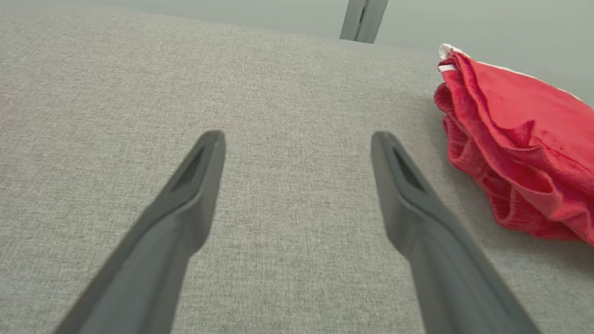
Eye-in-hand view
> Going by depth from the camera, is the folded garment at [564, 164] the nearer one relative to point [344, 149]?
Yes
> Judging from the image, how far is point [189, 242] from the folded garment at [564, 164]? [cm] Reply in plain English.
approx 20.1 centimeters
> Please compute the straight-line distance between point [327, 333] and point [21, 85]. [cm] Reply in plain English.
About 26.6 centimeters.
> Can you tell me whether point [21, 85] or point [327, 333] is closer to the camera? Reply in plain English.
It's point [327, 333].
